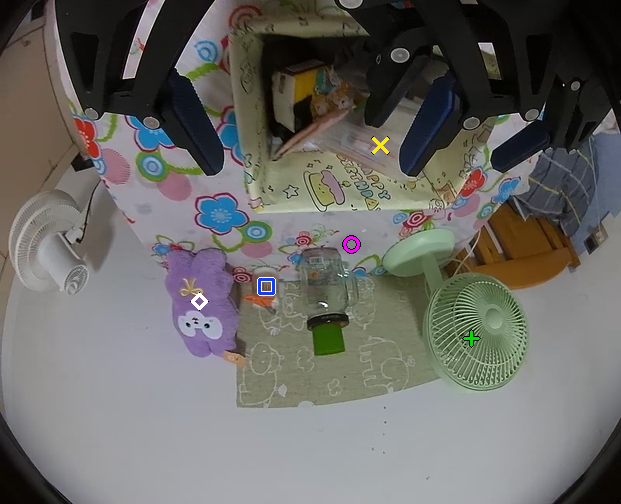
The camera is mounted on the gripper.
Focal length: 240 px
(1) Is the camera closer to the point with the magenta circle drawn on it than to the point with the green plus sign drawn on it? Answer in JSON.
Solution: {"result": false}
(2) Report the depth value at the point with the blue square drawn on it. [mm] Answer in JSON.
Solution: {"result_mm": 446}
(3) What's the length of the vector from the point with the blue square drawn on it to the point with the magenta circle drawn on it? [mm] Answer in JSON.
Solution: {"result_mm": 180}
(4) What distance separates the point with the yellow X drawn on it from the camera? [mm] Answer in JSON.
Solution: {"result_mm": 199}
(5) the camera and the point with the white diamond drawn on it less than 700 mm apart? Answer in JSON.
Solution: {"result": true}
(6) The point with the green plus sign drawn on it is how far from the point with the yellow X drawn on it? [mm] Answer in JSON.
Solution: {"result_mm": 291}
